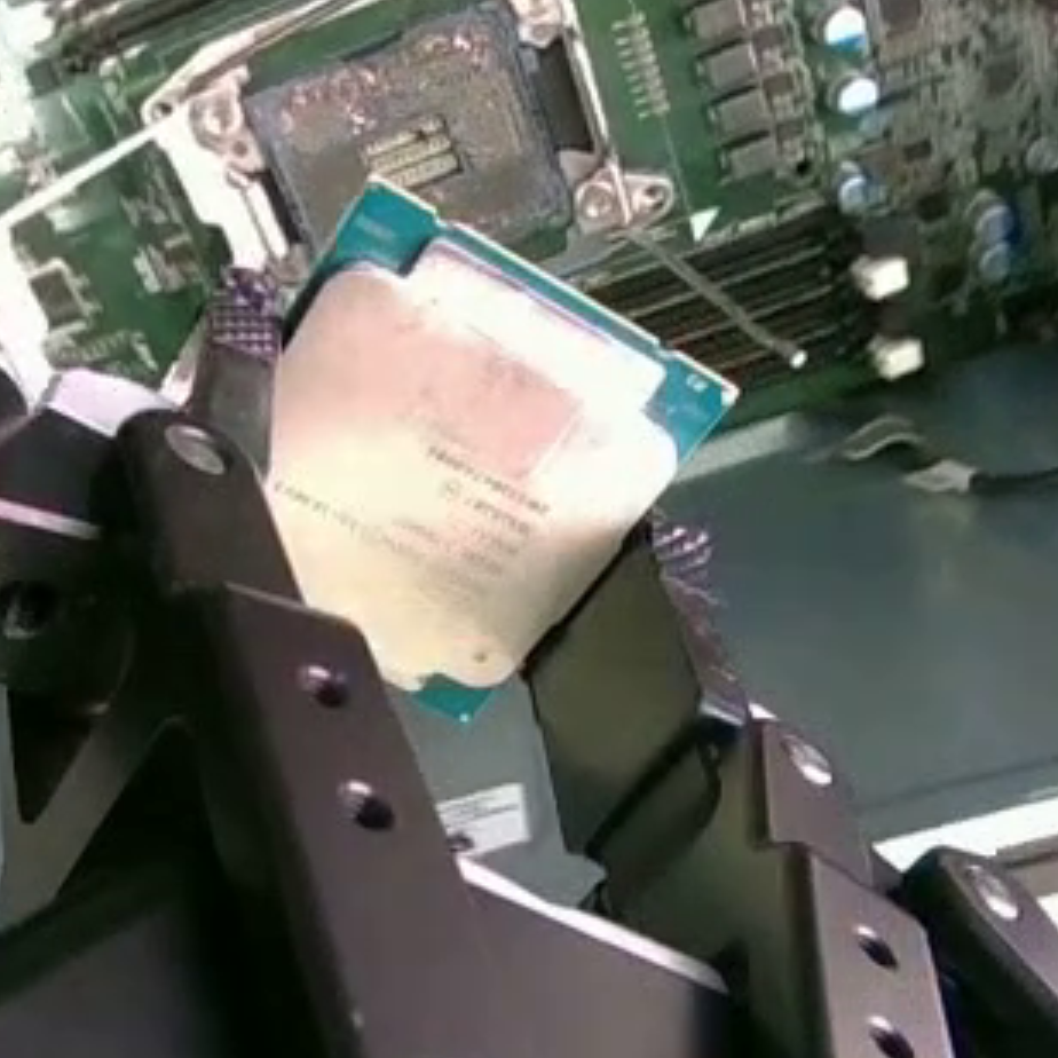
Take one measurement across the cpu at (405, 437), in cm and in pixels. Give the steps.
Actual size ≈ 4.2 cm
Opposite edges: (277, 361), (610, 560)
Size in the image = √((610 − 277)² + (560 − 361)²) = 388 px
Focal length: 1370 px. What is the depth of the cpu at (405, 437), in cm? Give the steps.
Depth = focal length × actual size ÷ size in the image = 1370 × 4.2 ÷ 388 = 14.8 cm
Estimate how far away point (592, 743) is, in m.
0.14
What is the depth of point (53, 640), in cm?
10.7
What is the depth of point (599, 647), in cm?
14.7
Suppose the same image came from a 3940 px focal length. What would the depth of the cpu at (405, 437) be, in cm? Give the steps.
Depth = focal length × actual size ÷ size in the image = 3940 × 4.2 ÷ 388 = 42.6 cm
